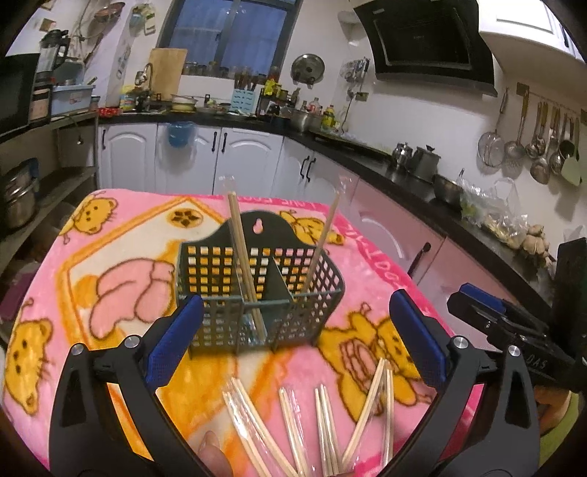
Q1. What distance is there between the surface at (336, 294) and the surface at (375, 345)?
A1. 0.149 metres

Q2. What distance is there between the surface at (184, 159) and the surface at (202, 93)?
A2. 0.700 metres

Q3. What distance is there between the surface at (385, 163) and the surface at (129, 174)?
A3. 1.509 metres

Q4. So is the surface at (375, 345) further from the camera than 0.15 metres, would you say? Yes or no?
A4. yes

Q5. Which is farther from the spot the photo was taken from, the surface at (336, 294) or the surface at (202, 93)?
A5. the surface at (202, 93)

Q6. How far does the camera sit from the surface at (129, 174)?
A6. 1.138 metres

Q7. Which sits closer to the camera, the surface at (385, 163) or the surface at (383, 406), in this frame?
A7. the surface at (383, 406)

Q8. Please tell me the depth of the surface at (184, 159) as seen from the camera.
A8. 1.242 metres

